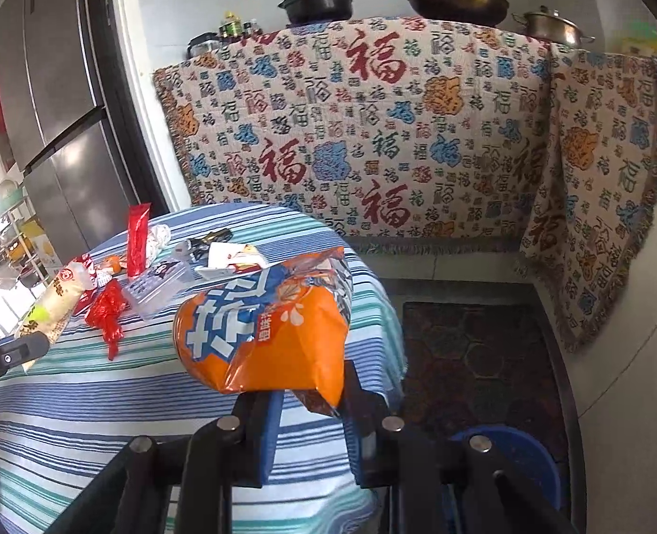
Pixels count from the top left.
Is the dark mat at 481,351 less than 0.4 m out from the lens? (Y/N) N
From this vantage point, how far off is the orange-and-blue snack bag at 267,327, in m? 0.103 m
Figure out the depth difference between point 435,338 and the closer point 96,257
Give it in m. 0.319 m
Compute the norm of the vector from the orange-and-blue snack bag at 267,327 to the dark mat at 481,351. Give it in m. 0.805 m
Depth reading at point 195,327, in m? 0.114 m
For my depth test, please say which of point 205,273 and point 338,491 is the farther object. point 205,273
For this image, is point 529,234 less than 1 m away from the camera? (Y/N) Y
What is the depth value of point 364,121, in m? 0.584 m
